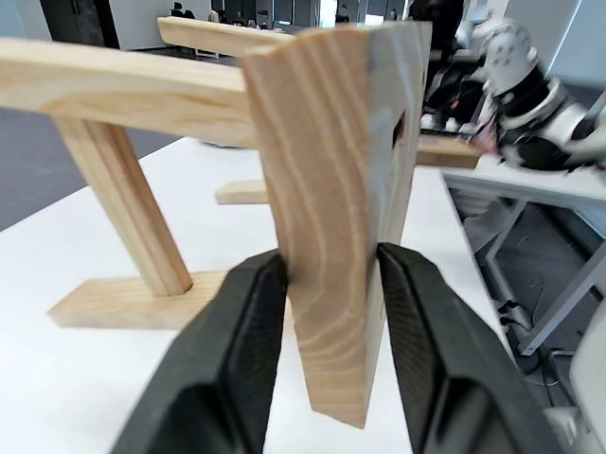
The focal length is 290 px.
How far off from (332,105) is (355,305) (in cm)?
6.0

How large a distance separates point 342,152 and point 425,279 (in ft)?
0.124

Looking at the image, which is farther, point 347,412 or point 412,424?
point 347,412

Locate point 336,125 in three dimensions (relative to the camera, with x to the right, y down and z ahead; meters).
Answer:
(0.004, -0.028, 0.070)

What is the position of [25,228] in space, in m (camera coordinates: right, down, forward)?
(-0.452, -0.021, 0.439)

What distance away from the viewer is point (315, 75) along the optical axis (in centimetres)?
6.6

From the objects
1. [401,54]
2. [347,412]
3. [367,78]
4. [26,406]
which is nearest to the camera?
[367,78]

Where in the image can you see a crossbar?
(123, 198)

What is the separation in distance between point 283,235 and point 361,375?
0.213ft

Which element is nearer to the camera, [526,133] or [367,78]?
[367,78]

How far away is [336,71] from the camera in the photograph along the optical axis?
65mm

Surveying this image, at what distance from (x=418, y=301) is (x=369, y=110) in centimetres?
4.6

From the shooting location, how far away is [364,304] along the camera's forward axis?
0.304ft

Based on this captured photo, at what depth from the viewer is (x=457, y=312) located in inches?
2.43

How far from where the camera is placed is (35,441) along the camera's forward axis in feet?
0.746

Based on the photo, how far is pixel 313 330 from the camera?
0.342ft

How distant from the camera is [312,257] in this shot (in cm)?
8.8

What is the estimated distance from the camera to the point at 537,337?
932 mm
